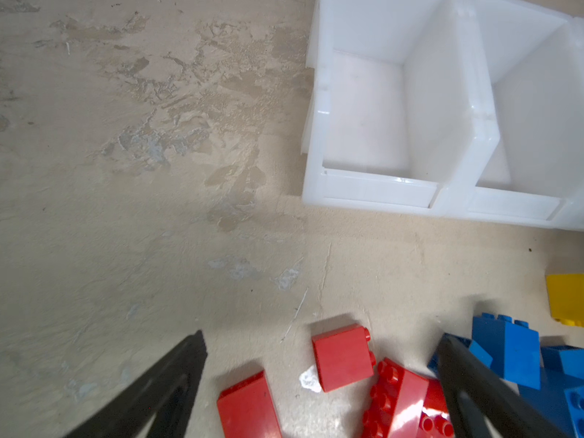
Which direction, right or left from the camera's perspective, does the blue brick near <505, 349> travel if someone pushes it directly toward the red brick near <342, 356>?
Answer: Left.
Suppose the picture is reflected across a vertical line. Would the red brick near <342, 356> then sit to the right or left of the blue brick near <505, 349>?
Answer: Right.
